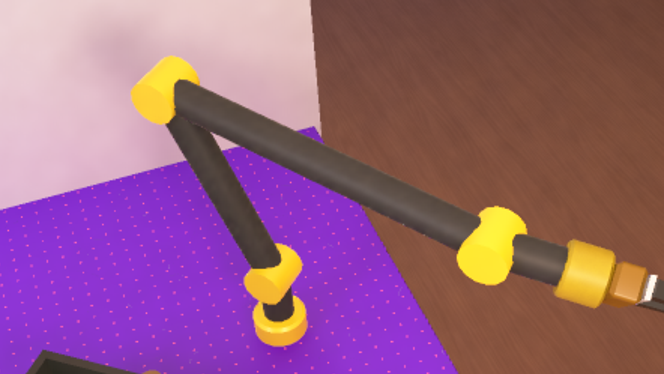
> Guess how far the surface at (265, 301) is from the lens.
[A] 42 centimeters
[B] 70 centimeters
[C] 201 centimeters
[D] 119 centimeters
[D]
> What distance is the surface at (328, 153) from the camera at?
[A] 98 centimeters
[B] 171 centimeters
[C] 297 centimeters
[A]
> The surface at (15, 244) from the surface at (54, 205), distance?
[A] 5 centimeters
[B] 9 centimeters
[B]
